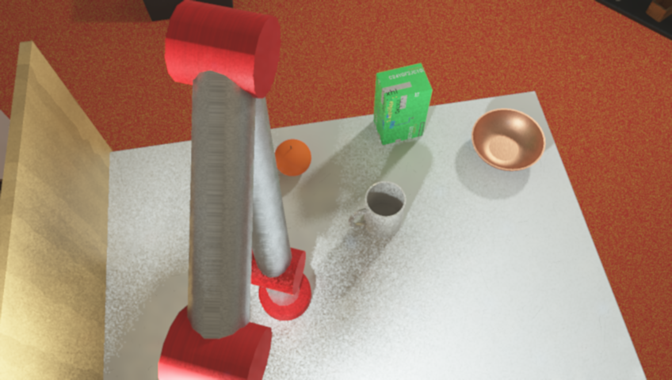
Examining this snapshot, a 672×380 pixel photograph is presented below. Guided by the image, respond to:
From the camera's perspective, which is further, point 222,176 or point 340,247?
point 340,247

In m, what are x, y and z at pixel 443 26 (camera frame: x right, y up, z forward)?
(0.454, 0.692, 2.412)

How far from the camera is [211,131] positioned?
1.624 ft

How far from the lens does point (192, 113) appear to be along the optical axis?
1.669 feet

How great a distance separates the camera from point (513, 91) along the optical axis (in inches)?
88.68

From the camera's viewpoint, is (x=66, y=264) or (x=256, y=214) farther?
(x=66, y=264)

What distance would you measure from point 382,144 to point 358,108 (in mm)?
1028

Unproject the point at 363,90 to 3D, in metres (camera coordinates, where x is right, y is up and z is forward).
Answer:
(0.109, 0.396, 2.271)

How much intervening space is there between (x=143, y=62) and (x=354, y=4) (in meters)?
0.93

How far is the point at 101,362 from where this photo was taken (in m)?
1.03

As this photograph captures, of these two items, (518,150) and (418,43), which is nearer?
(518,150)

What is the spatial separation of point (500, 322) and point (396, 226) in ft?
0.85

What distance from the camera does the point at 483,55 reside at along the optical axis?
2337 mm

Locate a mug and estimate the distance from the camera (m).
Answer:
[383, 205], 1.165 m

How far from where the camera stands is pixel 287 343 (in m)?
1.05

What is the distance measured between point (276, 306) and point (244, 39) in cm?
65.9

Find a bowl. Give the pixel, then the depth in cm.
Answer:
[508, 139], 122.9 cm

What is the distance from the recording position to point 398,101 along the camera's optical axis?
110.1 cm

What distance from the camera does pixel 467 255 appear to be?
111.7 centimetres
